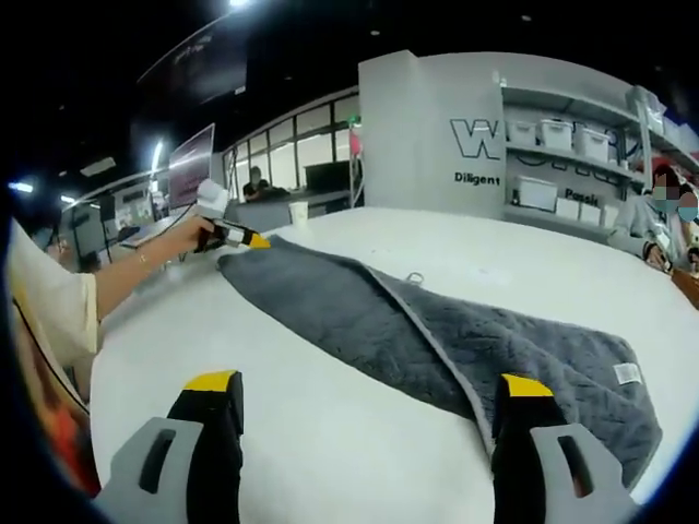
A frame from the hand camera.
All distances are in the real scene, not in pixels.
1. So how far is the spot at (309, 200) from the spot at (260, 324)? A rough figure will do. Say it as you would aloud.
two thousand three hundred fifty-eight millimetres
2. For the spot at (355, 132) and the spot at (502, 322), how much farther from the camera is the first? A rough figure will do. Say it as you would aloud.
two thousand two hundred seventy millimetres
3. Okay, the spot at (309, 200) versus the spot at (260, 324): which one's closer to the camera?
the spot at (260, 324)
